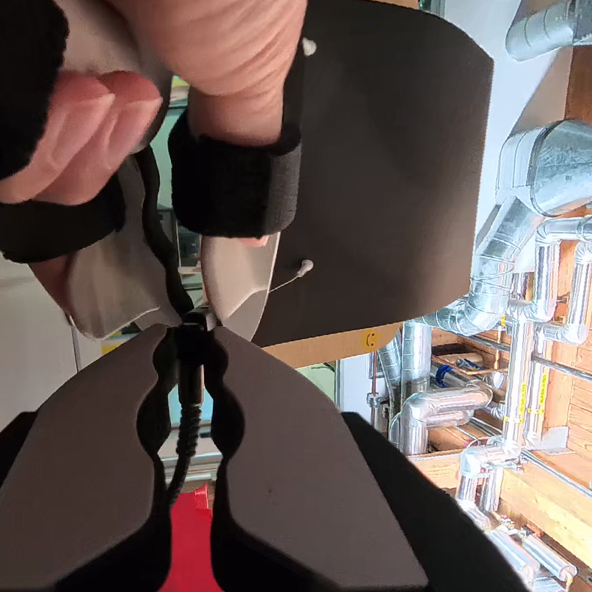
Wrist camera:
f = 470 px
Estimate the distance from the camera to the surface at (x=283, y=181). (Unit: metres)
0.121 m
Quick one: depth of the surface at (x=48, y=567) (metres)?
0.056 m
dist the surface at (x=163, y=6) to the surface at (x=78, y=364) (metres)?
0.383 m
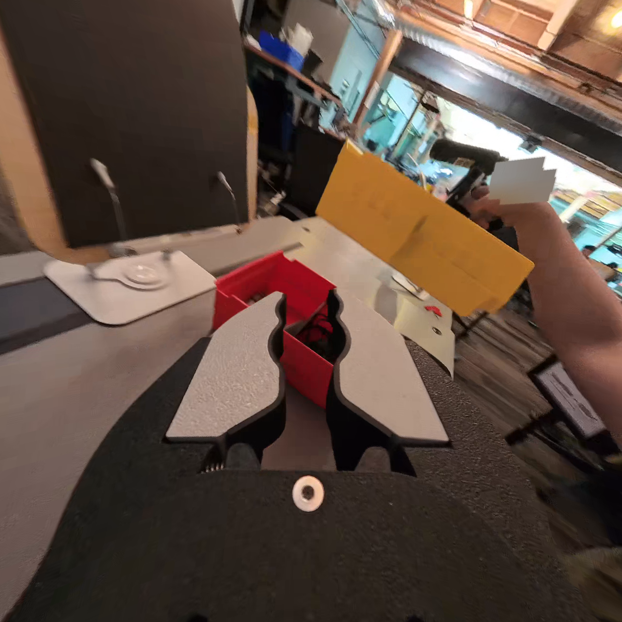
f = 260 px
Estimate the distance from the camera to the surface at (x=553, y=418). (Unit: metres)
0.773 m
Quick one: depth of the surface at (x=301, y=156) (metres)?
1.447 m
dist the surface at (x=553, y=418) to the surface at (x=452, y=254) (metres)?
0.782 m
